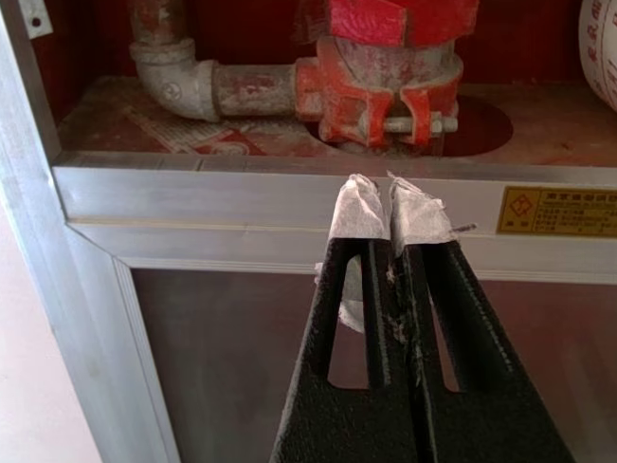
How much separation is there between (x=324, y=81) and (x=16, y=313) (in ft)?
1.870

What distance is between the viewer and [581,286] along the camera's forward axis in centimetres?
39.6

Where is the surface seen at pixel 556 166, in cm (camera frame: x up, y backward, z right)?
(3.9, -36.2, 14.8)

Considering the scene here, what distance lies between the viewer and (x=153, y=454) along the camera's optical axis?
1.794 feet

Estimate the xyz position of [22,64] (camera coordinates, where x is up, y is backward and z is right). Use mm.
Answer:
(90, -340, -154)

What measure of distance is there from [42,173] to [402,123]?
218 millimetres

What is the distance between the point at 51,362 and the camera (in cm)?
84.1

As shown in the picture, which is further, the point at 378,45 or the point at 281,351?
the point at 281,351

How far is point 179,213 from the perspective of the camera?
385mm

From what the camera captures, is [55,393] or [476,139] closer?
[476,139]

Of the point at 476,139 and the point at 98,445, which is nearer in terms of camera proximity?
the point at 476,139

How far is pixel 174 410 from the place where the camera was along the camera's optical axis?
50.9cm

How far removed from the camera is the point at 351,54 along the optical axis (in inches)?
14.80

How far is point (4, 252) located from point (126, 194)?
418mm

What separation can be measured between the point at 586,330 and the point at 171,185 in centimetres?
29.3

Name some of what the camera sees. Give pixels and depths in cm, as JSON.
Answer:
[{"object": "orange label plate", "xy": [581, 211], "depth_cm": 35.9}, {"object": "valve", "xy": [395, 5], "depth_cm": 34.0}]

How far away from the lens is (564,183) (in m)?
0.350

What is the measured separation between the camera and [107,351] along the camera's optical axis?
47.0cm
